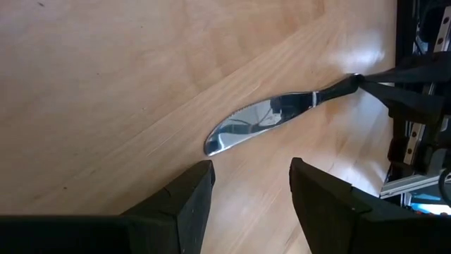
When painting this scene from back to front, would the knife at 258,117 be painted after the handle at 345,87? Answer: yes
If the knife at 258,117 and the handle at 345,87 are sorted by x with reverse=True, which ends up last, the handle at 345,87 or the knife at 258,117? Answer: the knife
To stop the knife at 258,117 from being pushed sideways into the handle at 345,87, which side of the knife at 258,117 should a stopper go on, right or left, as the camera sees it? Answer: right
